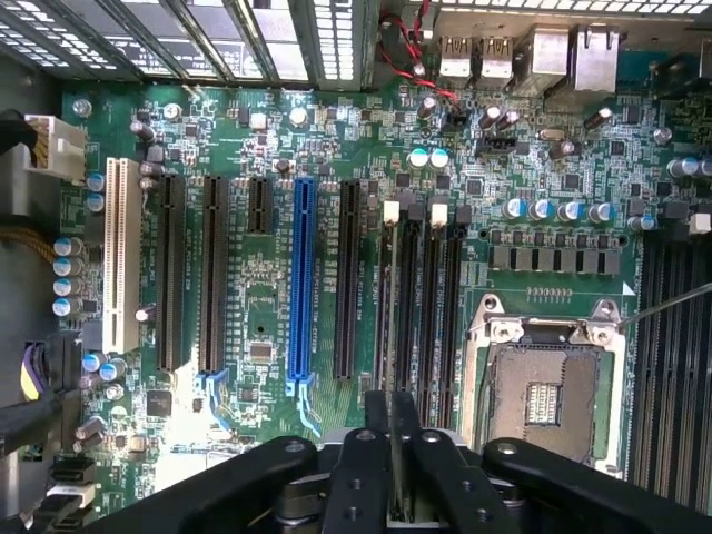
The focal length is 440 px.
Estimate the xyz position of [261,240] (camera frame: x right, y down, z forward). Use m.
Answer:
(-0.044, -0.015, 0.205)

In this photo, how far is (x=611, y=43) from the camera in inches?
6.79

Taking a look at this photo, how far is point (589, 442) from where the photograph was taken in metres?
0.207

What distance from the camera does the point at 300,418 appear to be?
0.207 meters

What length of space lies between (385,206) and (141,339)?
13.0 centimetres

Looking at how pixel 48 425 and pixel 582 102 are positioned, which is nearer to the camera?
pixel 48 425

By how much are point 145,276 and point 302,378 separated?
0.287 feet

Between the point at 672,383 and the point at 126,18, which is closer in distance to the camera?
the point at 126,18

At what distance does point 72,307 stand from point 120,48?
0.114m

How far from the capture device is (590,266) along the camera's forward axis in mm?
200

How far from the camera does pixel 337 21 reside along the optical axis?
14.2 centimetres

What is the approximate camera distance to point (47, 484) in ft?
0.663

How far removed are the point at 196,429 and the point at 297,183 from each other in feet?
0.413

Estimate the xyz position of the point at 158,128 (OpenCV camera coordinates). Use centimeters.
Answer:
(-9.1, -6.7, 20.2)

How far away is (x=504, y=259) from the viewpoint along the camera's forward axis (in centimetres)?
20.0

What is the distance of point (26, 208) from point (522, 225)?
0.223m

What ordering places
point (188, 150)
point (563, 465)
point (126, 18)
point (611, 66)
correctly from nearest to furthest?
point (563, 465) < point (126, 18) < point (611, 66) < point (188, 150)

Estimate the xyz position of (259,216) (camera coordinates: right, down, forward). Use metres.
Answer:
(-0.043, -0.025, 0.197)

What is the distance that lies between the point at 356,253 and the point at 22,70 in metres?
0.163

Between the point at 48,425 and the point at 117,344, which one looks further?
the point at 117,344

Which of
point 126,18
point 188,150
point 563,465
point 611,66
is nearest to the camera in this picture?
point 563,465

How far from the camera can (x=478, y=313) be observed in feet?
0.672

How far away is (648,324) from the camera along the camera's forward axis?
20.1cm
